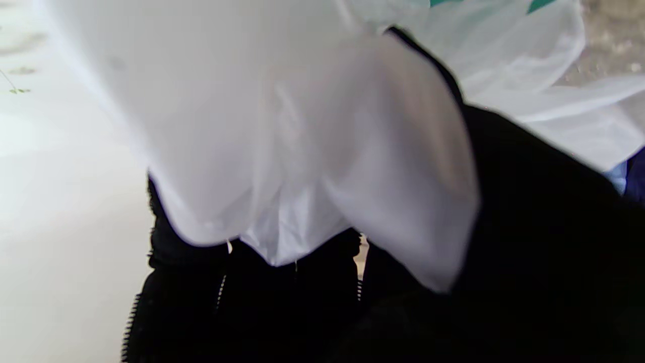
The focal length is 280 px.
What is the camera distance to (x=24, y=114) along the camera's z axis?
11.71 inches

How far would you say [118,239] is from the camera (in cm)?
36.8

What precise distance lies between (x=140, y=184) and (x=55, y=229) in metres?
0.104

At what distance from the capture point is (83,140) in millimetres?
332

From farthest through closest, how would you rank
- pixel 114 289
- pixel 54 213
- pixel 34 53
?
pixel 114 289, pixel 54 213, pixel 34 53

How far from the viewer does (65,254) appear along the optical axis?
13.31 inches

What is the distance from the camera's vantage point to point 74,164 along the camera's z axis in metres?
0.331

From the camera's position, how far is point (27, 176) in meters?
0.308

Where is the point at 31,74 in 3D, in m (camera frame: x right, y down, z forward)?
(-0.308, -0.115, 0.294)

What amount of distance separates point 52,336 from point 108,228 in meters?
0.148

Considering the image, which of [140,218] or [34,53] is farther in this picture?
[140,218]

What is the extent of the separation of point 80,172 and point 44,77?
0.111 m

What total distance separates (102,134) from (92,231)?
125mm

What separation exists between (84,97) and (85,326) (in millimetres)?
295

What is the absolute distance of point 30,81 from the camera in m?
0.295

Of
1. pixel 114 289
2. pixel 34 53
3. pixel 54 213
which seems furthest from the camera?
pixel 114 289

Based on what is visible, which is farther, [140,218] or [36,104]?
[140,218]

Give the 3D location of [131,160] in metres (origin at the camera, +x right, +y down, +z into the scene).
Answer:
(-0.241, -0.026, 0.364)

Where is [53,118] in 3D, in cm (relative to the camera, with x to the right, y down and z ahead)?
(-29.9, -7.1, 31.2)

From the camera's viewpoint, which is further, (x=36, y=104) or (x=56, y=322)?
(x=56, y=322)

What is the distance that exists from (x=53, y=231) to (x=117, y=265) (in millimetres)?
84

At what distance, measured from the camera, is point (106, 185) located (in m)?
0.352

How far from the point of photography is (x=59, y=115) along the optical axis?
314mm
